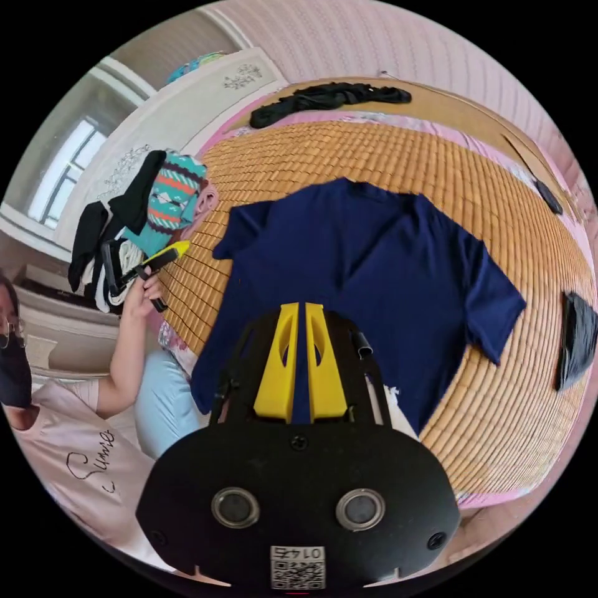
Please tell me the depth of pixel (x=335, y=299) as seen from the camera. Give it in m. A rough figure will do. 0.26
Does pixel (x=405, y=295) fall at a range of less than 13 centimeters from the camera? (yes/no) No.
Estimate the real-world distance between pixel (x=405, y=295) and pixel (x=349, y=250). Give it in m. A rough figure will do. 0.11
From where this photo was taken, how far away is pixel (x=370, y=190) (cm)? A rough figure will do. 27
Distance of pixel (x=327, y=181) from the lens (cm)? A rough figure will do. 32
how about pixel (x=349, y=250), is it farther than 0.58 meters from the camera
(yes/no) No.
